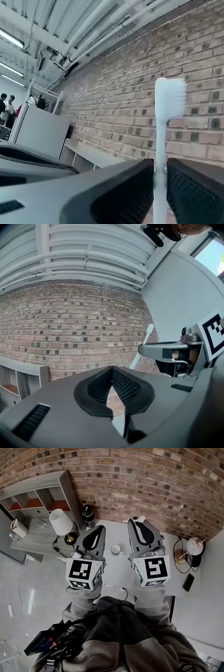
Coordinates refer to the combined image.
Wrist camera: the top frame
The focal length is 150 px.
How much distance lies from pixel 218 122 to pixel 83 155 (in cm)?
80.3

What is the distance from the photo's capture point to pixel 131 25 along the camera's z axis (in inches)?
52.10

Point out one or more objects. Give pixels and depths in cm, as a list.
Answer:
- toothbrush (163, 163): 10.9 cm

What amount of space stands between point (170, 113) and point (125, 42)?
1.56m

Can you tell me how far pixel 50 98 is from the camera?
2.89 meters

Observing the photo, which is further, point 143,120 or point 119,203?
point 143,120

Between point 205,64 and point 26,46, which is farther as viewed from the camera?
point 26,46

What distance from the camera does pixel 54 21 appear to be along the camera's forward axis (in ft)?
7.38

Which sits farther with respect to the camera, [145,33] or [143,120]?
[145,33]

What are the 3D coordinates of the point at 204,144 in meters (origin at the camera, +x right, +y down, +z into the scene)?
(0.339, 0.136, 0.495)

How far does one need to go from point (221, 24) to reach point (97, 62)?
1668 millimetres

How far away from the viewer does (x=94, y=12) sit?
51.26 inches

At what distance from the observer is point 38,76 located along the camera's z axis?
4576mm

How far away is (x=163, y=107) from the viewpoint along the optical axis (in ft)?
0.31

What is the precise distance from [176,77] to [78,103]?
1.48m

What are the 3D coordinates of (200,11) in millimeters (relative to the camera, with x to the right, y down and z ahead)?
(537, -649, 709)

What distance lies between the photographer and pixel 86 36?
5.926 feet

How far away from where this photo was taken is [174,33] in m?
0.86
